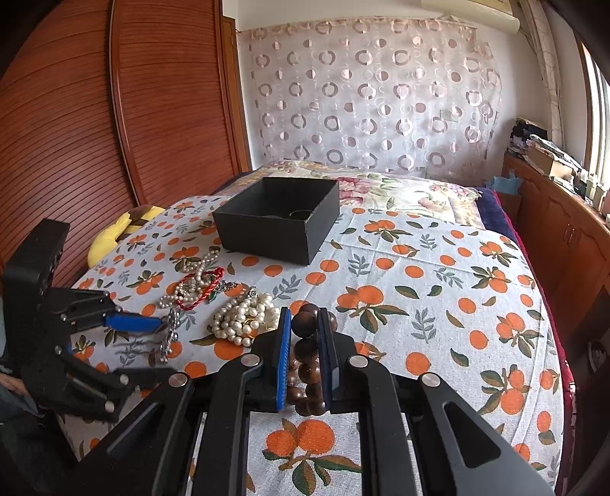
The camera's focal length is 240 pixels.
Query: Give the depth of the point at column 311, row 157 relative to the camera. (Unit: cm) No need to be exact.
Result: 214
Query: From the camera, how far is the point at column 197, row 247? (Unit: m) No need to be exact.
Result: 0.32
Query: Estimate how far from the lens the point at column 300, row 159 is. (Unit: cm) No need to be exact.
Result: 219
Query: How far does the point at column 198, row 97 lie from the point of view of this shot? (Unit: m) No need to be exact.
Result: 0.94
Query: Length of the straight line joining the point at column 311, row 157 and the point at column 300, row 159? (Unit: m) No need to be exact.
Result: 0.11
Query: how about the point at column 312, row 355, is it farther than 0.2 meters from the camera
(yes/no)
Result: No.
